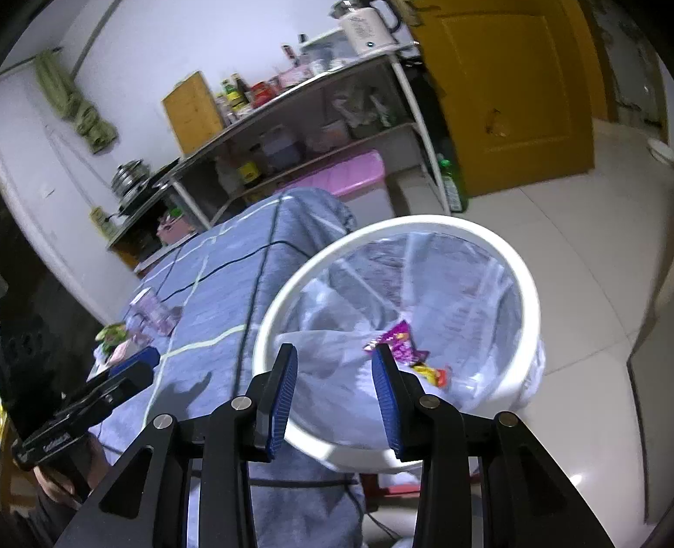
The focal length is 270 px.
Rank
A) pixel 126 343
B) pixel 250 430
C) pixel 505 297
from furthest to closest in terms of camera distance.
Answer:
pixel 126 343, pixel 505 297, pixel 250 430

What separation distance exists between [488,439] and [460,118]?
1.124 metres

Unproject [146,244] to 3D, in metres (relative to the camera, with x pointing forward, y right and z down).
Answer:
(1.283, -1.120, -0.186)

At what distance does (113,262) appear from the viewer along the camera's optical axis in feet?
3.913

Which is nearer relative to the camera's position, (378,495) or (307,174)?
(378,495)

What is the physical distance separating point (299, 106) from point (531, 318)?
53.32 inches

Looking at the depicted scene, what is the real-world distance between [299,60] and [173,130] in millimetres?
786

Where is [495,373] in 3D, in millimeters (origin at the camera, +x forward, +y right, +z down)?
(244, 176, 108)

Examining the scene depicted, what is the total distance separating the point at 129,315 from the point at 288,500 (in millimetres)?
598

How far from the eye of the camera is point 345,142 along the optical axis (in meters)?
1.116

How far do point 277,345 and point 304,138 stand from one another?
121.1 centimetres

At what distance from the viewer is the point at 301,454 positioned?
20.7 cm

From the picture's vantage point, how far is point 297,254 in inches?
15.05

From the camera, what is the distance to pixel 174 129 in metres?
1.143

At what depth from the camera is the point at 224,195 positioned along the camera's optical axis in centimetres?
129.4

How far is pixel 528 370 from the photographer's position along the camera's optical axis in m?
0.118

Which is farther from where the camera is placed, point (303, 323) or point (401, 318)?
point (401, 318)

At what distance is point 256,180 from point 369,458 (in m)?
1.364

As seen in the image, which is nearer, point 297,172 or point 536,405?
point 536,405

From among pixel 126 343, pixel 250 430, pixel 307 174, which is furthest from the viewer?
pixel 307 174

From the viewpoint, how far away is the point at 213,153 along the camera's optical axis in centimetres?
116.5

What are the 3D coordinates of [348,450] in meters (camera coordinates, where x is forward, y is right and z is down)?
(0.134, 0.008, 0.104)

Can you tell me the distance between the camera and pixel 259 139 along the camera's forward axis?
1.143 meters
